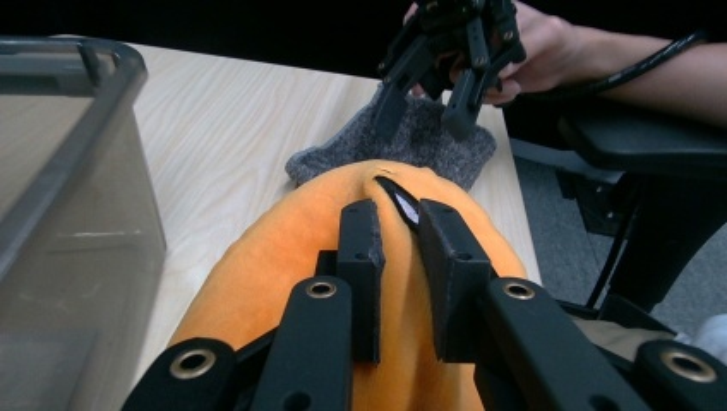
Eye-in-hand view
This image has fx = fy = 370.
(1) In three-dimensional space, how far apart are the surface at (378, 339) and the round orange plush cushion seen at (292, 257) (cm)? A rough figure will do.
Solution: 3 cm
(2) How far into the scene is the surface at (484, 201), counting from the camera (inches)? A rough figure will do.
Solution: 13 in
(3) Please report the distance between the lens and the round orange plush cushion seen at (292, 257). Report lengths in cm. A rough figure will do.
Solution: 10 cm
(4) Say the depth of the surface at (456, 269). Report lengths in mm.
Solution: 74 mm
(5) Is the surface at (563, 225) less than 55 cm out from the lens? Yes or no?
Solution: no
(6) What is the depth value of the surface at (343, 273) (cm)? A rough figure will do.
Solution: 8 cm
